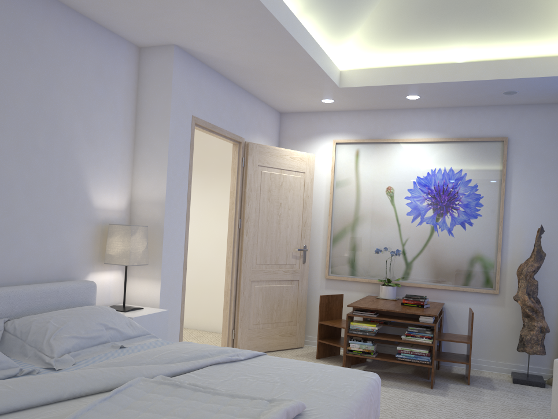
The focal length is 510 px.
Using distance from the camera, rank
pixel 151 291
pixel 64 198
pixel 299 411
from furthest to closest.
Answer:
pixel 151 291 → pixel 64 198 → pixel 299 411

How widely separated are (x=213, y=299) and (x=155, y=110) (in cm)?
273

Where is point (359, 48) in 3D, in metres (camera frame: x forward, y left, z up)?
(4.50, -0.70, 1.39)

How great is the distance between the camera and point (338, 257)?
535cm

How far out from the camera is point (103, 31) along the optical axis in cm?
350

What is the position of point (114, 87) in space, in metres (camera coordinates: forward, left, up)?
(3.60, 1.15, 0.85)

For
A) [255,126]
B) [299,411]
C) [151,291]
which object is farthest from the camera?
[255,126]

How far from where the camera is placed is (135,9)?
319cm

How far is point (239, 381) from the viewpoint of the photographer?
7.28ft

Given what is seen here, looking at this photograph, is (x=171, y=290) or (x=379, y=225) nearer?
(x=171, y=290)

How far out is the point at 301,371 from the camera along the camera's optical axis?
248 centimetres

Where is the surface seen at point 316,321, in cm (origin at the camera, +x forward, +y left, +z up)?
(540, -40, -119)

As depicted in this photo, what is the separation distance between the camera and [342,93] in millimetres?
4778

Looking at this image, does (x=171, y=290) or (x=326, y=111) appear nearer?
(x=171, y=290)

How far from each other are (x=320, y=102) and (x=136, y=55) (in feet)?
6.49

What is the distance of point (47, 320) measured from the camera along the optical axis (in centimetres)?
261

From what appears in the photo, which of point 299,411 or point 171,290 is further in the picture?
point 171,290

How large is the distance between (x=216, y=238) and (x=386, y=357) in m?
2.48

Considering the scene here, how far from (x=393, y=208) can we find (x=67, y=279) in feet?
10.5

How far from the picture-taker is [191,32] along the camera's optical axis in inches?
138

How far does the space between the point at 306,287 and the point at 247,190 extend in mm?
1228

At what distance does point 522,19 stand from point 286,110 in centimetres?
241

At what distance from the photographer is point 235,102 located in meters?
4.68
